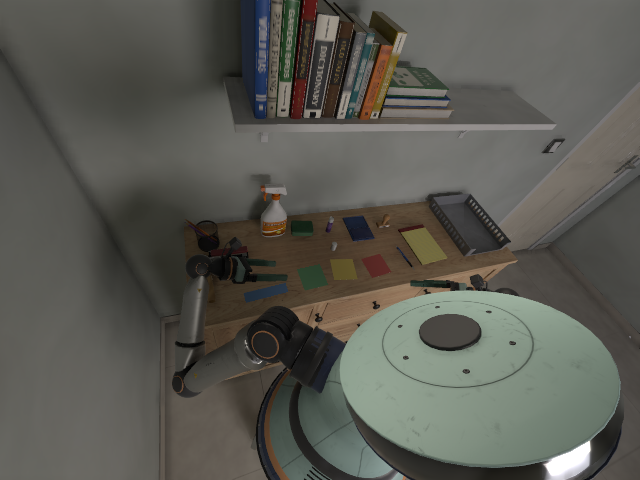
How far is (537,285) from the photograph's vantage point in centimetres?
252.4

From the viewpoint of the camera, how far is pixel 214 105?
85.5 centimetres

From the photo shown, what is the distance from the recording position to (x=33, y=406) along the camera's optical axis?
22.78 inches

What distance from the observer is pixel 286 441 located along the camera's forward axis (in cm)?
63.7

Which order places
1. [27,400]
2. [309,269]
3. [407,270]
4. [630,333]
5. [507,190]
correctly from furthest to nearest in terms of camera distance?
[630,333], [507,190], [407,270], [309,269], [27,400]

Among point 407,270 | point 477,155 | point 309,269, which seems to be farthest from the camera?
point 477,155

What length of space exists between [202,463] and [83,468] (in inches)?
33.54

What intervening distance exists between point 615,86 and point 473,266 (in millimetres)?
1037

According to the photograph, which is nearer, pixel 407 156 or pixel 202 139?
pixel 202 139

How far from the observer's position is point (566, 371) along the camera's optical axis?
0.854 feet

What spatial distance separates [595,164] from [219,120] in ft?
7.608

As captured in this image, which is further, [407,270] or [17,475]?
[407,270]

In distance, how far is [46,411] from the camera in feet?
2.017

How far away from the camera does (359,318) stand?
1433mm

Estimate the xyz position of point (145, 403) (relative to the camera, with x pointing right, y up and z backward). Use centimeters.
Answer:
(-75.0, -70.3, -124.5)

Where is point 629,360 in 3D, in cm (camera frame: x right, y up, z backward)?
(236.4, -92.0, -221.3)

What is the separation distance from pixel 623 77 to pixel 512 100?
0.689 metres

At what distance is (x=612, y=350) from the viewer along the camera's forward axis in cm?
224.2

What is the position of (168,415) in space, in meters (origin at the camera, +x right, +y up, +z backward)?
(-0.781, -0.905, -1.493)

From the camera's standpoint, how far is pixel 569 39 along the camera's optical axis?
1046 millimetres

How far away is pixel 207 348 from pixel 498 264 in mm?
1358

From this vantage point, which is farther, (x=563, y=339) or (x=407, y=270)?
(x=407, y=270)

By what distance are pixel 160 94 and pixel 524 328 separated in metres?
0.949
